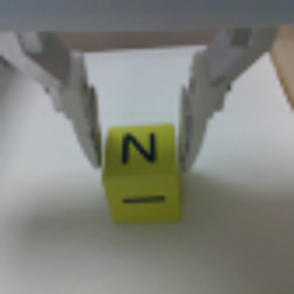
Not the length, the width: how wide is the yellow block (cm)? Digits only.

3.2

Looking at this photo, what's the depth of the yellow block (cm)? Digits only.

16.2

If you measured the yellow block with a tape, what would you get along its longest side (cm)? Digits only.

4.7

